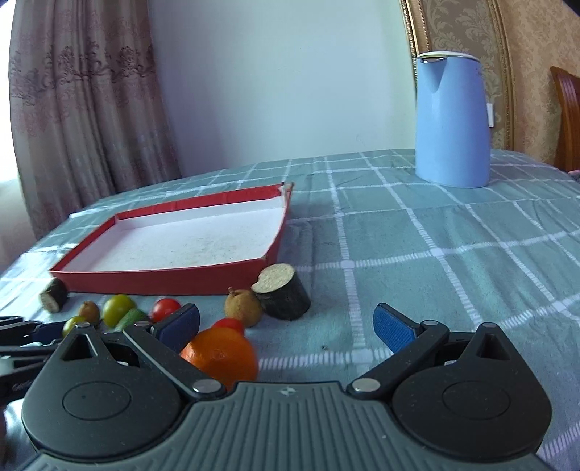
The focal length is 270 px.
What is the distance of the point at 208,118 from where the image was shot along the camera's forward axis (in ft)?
3.943

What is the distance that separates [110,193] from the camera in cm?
98.5

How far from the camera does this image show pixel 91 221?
0.535 m

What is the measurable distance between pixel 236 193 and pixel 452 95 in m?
0.373

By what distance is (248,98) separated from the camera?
109.7cm

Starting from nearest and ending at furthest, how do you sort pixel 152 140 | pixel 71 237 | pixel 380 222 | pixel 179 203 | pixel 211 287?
pixel 211 287, pixel 380 222, pixel 179 203, pixel 71 237, pixel 152 140

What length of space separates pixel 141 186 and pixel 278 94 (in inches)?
31.24

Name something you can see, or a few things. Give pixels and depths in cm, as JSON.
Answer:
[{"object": "brown fruit", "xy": [242, 307], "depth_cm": 18.9}, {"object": "blue kettle", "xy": [451, 120], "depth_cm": 34.0}, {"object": "dark cut stub", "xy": [282, 296], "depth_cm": 18.8}, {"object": "orange fruit", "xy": [220, 356], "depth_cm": 13.1}]

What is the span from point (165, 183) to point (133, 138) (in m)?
0.702

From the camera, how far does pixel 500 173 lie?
1.349ft

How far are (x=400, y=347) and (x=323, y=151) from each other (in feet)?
3.635

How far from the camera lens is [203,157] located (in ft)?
4.329

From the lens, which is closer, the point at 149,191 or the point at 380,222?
the point at 380,222

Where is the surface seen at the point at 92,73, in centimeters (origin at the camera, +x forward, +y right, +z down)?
(77.8, -84.3, -73.4)

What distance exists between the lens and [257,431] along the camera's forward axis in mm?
43

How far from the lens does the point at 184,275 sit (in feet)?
0.733

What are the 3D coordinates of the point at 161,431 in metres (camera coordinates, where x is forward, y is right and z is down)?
(0.039, -0.024, 0.037)

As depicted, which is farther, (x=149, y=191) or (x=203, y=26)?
(x=203, y=26)
